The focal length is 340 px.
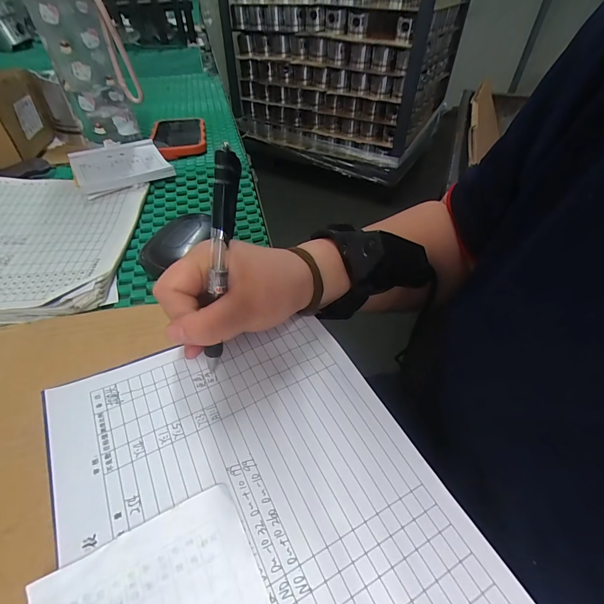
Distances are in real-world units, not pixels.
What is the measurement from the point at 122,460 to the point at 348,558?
5.23 inches

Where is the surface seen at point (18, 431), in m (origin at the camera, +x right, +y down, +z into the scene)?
(-0.181, 0.083, 0.212)

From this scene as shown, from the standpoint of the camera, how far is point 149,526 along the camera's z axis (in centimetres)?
16.9

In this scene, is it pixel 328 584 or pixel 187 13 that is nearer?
pixel 328 584

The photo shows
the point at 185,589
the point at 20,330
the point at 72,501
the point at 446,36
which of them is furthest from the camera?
the point at 446,36

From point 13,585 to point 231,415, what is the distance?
12.9cm

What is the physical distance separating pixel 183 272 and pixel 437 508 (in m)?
0.19

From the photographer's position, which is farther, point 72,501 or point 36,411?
point 36,411

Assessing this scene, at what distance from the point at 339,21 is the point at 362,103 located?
538 millimetres

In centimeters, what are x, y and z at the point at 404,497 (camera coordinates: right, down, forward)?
(5.5, 10.6, 18.5)

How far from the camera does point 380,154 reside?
206.0cm

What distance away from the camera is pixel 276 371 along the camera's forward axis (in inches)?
9.23

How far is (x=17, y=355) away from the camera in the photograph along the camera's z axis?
251 millimetres

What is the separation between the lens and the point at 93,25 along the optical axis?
38.8cm

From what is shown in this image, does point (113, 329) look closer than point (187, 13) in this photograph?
Yes

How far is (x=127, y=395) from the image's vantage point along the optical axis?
0.22m

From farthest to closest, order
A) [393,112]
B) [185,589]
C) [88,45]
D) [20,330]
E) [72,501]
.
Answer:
[393,112], [88,45], [20,330], [72,501], [185,589]

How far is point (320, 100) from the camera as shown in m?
2.23

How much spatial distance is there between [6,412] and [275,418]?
0.18 meters

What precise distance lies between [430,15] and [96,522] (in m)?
2.31

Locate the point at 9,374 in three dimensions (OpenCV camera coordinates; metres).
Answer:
(-0.211, 0.052, 0.240)

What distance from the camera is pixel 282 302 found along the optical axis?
23.1 centimetres

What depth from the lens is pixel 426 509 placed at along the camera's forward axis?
0.597 feet
